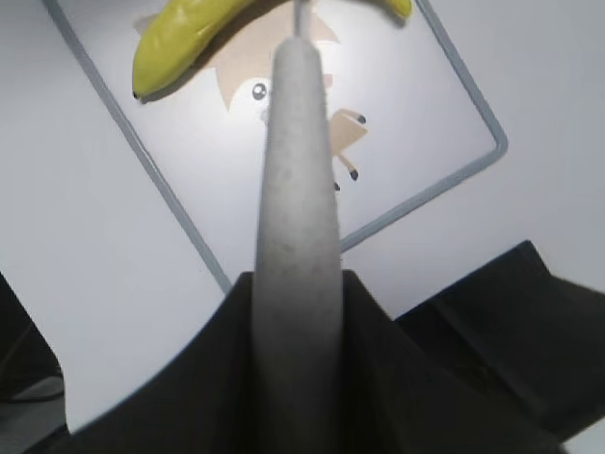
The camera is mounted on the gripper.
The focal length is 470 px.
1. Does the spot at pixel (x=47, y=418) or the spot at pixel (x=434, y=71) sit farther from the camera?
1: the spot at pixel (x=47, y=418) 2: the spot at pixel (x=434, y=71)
1
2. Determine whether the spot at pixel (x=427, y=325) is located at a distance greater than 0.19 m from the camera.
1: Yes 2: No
1
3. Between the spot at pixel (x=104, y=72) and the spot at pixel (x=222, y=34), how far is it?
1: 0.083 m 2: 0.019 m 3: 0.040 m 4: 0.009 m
1
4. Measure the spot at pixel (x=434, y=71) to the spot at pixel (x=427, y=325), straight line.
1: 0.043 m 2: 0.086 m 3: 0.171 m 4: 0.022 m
3
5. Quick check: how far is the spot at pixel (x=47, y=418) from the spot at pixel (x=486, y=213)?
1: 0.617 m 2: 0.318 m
1
